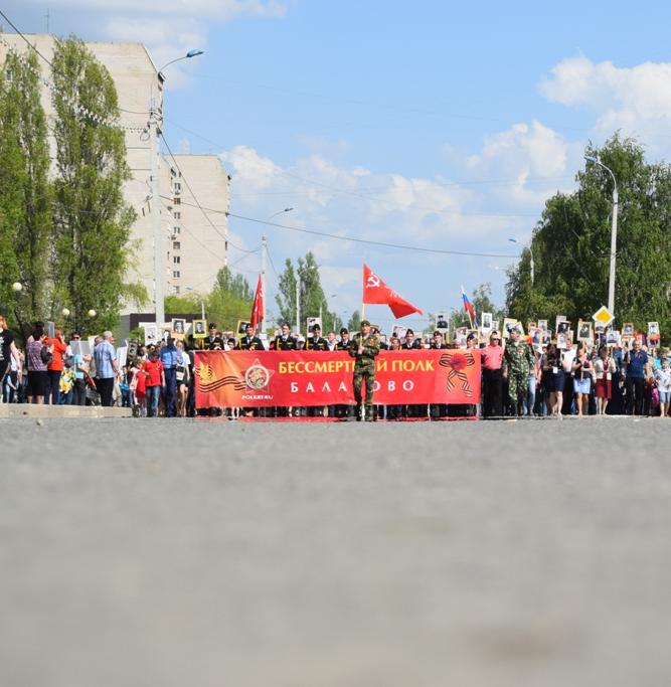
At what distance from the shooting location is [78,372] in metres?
35.1

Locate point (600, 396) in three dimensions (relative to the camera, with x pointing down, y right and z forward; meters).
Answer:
(1.31, 6.49, 33.72)

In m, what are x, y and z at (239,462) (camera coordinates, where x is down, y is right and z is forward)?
(1.09, -0.87, 12.58)

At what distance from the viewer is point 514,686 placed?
413 centimetres

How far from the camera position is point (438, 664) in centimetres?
436

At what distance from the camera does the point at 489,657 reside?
14.7 ft

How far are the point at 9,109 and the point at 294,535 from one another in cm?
6208

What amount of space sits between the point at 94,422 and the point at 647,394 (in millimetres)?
15361

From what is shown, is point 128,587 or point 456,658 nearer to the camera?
point 456,658

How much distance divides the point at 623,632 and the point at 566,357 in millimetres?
27229

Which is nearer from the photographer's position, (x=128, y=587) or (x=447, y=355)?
(x=128, y=587)

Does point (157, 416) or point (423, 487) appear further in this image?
point (157, 416)

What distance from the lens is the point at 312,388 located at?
28734 millimetres

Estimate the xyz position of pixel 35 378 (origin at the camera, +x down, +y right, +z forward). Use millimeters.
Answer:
(754, -6421, 29453)

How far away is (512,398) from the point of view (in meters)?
29.5

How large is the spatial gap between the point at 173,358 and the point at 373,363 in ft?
19.1

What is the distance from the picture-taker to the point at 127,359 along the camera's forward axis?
39.0 meters

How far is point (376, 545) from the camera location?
6.82 meters

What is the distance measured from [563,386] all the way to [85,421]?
38.9 ft

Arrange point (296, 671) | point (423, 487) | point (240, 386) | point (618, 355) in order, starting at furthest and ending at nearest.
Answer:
point (618, 355) > point (240, 386) > point (423, 487) > point (296, 671)

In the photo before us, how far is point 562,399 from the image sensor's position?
106 ft

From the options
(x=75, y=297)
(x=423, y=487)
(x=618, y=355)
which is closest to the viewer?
(x=423, y=487)

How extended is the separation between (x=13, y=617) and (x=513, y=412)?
83.1ft
